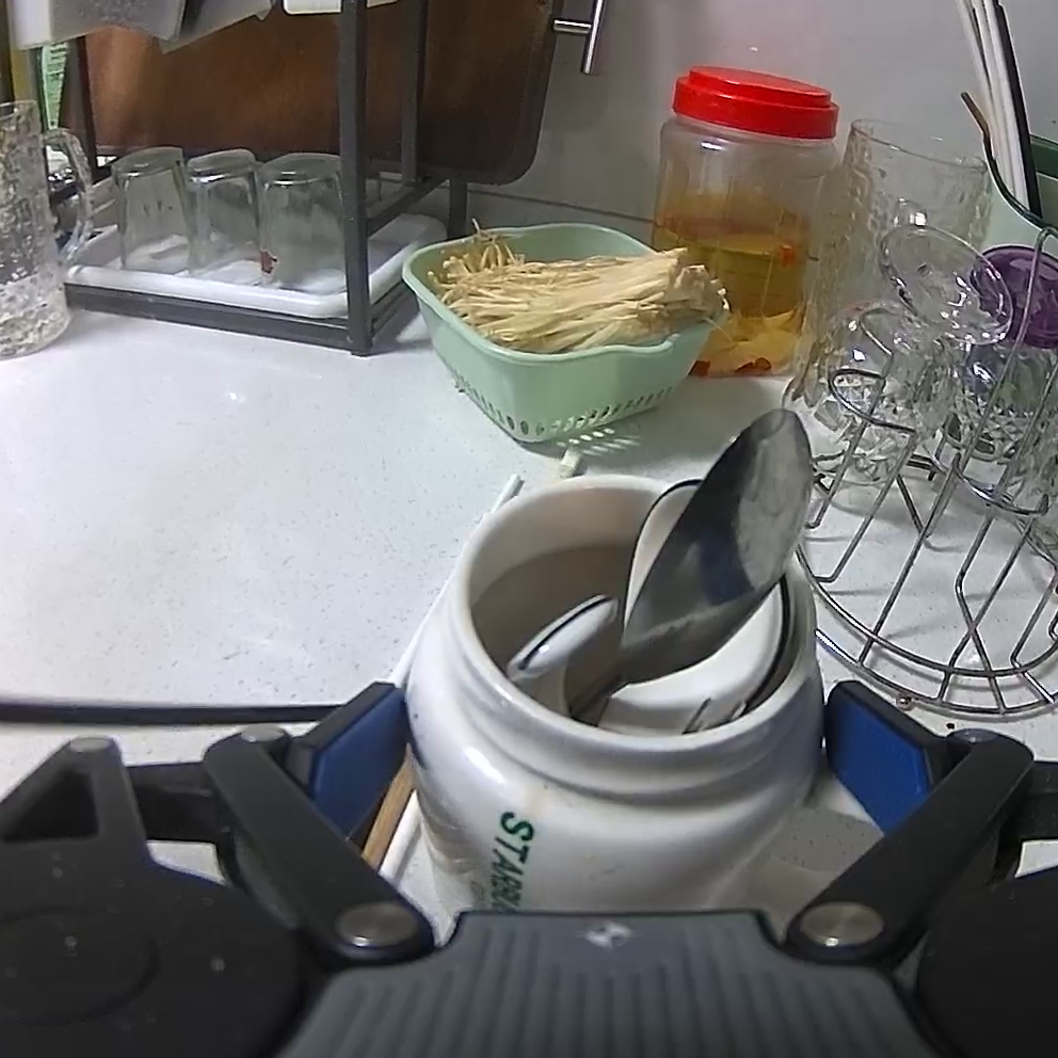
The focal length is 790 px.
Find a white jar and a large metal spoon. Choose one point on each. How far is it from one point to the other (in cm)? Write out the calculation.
White jar: pixel (543, 813), depth ≈ 11.0 cm
Large metal spoon: pixel (726, 552), depth ≈ 10.6 cm
Difference in the image plane ≈ 4.7 cm
Depth difference = 11.0 - 10.6 = 0.4 cm
Straight-line distance = sqrt(difference in the image plane^2 + depth difference^2) = sqrt(4.7^2 + 0.4^2) = 4.7 cm
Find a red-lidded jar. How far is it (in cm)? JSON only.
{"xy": [744, 143], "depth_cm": 37.6}
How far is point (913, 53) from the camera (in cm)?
39.9
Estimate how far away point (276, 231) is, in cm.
44.3
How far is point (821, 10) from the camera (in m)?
0.40
